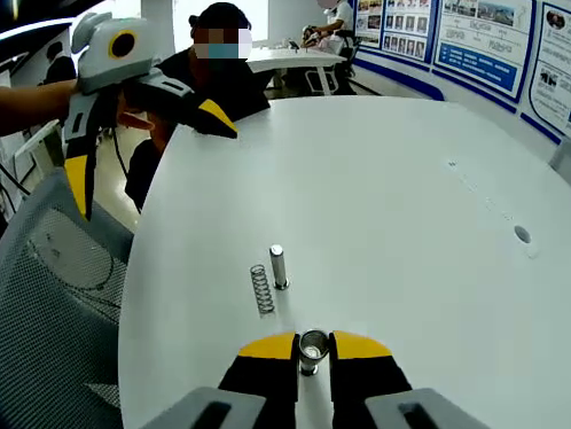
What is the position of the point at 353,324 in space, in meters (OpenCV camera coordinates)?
(0.062, 0.104, 0.205)

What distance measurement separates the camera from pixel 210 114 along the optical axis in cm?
20.3

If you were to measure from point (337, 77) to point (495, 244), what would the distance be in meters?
2.484

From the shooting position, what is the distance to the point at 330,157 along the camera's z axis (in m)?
0.427

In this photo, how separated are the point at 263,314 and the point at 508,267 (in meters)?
0.326

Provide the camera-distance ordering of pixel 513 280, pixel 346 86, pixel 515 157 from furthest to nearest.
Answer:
pixel 346 86
pixel 515 157
pixel 513 280

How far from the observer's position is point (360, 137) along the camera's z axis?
0.492 meters

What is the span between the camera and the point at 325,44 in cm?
214.1

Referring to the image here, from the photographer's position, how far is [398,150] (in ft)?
1.471

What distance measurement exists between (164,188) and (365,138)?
41.6cm

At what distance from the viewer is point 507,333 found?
159 mm

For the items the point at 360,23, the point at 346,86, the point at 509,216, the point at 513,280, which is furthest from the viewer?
the point at 360,23

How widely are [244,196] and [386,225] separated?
0.206 m

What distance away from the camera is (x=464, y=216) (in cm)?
29.9

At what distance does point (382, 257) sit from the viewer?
0.260 meters

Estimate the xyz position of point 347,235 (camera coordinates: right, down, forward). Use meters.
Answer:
(0.076, 0.026, 0.288)

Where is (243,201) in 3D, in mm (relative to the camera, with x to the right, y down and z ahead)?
(-61, -19, 348)

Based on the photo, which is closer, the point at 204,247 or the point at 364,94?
the point at 204,247

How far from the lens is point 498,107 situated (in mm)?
1357

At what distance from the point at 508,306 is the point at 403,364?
16.4cm

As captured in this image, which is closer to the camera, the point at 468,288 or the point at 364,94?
the point at 468,288

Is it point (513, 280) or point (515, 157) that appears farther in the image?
point (515, 157)

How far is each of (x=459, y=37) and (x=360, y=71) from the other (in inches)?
89.09
